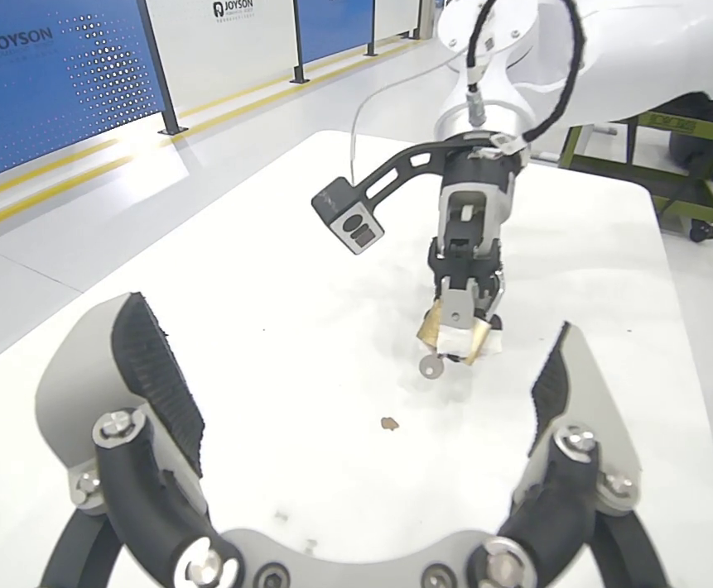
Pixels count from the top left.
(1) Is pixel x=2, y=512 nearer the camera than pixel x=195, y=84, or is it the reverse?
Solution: Pixel x=2, y=512 is closer to the camera.
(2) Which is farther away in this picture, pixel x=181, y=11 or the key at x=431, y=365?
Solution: Pixel x=181, y=11.
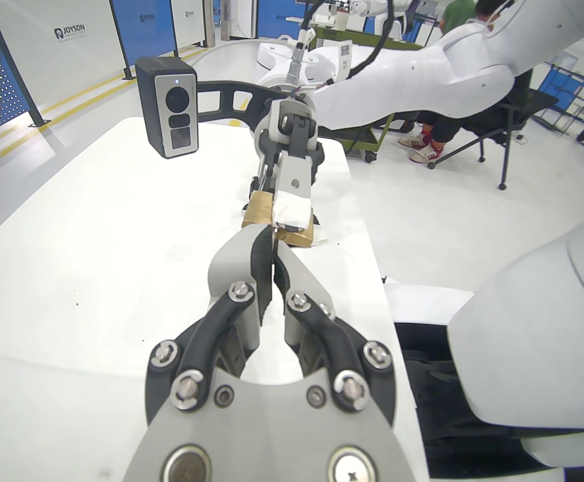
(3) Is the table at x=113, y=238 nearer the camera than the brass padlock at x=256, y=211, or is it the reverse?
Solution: The brass padlock is closer to the camera.
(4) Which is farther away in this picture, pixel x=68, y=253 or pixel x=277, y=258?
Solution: Pixel x=68, y=253.
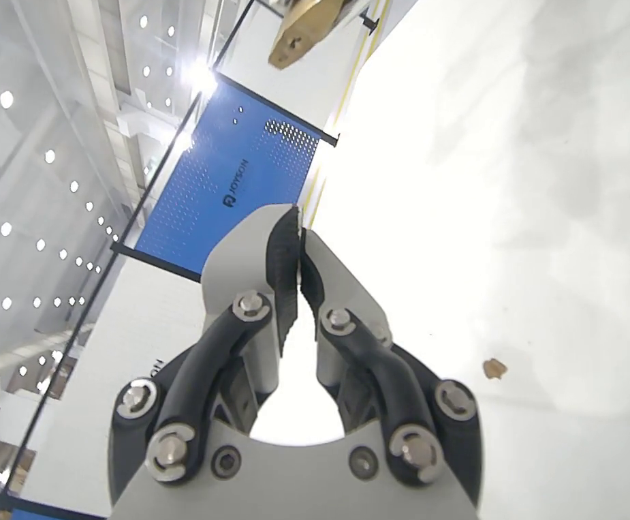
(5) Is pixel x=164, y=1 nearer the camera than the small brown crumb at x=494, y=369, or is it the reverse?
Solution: The small brown crumb at x=494, y=369 is closer to the camera.
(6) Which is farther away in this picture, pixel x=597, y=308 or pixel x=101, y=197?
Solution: Pixel x=101, y=197.
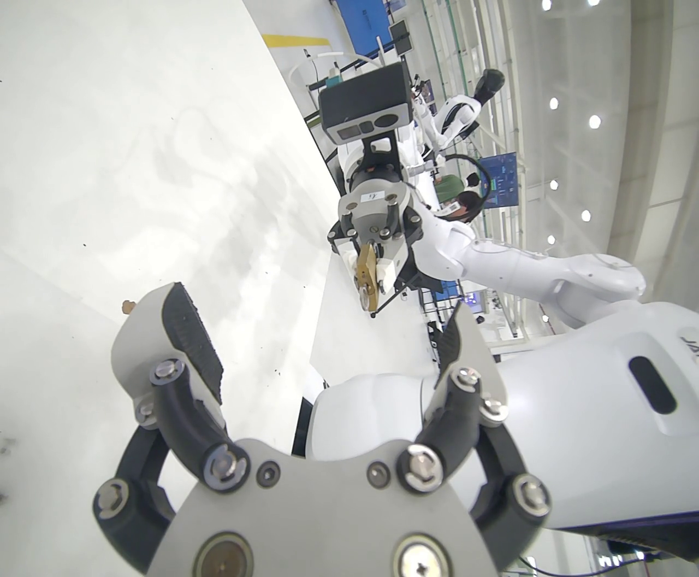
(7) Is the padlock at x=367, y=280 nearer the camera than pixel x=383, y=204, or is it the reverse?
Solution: The padlock at x=367, y=280 is closer to the camera.
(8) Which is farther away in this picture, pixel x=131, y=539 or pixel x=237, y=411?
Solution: Pixel x=237, y=411.
